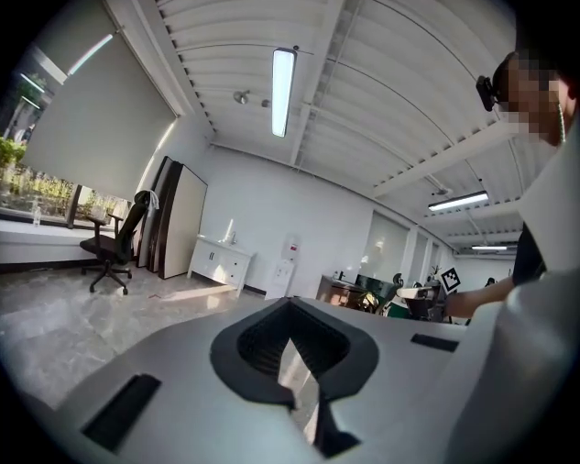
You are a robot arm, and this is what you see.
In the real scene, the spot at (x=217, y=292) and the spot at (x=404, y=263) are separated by 16 feet, point to point.
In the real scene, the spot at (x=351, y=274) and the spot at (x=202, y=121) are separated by 15 feet, point to point.
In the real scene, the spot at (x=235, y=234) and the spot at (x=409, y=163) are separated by 11 feet, point to point.
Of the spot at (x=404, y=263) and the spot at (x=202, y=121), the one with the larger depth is the spot at (x=404, y=263).
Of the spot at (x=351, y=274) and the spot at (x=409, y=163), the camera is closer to the spot at (x=409, y=163).
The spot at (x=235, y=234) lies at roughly 9 feet from the camera.
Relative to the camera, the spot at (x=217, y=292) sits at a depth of 7 feet.
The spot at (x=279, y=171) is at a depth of 9 feet.
